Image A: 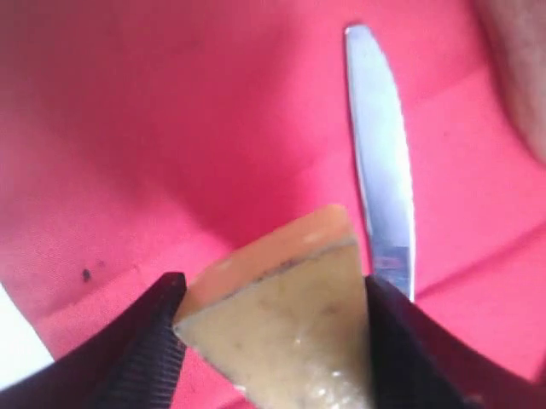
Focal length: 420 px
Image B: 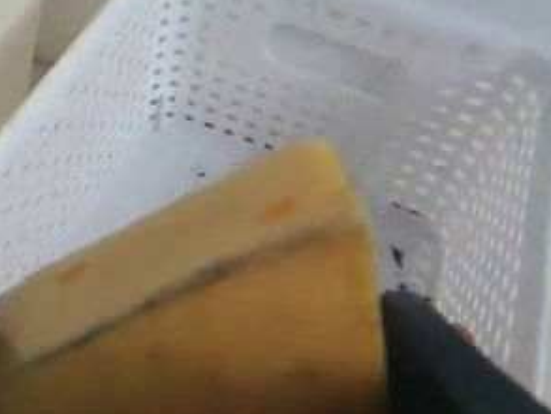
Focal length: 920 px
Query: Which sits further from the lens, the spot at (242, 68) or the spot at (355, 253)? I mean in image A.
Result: The spot at (242, 68) lies farther out.
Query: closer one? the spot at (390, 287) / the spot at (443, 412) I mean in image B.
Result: The spot at (443, 412) is nearer the lens.
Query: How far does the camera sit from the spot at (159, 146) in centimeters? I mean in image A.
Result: About 14.2 cm.
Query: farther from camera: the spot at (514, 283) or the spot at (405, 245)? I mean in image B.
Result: The spot at (405, 245), by depth.
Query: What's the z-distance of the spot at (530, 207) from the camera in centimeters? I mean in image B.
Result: Looks like 27.7 cm.
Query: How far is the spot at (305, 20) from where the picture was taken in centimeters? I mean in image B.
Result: Approximately 33.3 cm.
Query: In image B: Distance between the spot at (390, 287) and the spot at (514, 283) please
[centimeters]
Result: The distance is about 8.8 cm.
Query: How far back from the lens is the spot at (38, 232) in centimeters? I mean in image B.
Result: About 29.1 cm from the camera.
